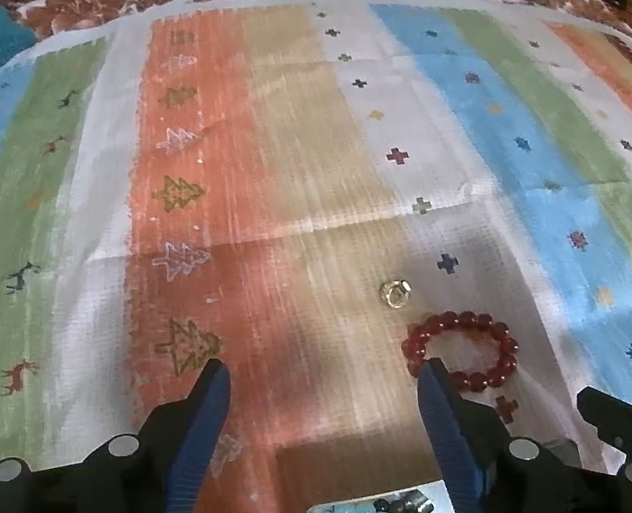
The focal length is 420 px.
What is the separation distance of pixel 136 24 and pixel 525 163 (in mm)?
534

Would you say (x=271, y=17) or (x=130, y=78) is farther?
(x=271, y=17)

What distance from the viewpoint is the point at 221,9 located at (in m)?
0.50

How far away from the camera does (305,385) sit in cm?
24.3

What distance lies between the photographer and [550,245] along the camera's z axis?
0.31m

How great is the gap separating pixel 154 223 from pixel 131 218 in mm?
22

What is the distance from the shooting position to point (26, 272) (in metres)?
0.28

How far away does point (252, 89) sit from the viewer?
399mm

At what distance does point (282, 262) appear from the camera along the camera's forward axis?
0.960ft

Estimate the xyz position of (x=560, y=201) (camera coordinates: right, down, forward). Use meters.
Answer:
(0.226, -0.053, 0.335)

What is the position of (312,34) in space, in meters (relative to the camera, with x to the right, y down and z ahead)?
(-0.005, -0.277, 0.466)

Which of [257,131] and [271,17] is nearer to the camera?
[257,131]

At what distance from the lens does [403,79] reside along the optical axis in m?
0.42

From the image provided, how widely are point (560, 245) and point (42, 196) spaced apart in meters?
0.46

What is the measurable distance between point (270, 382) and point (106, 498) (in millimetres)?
186

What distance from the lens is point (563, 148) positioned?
1.240ft

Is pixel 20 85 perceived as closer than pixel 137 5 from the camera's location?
Yes
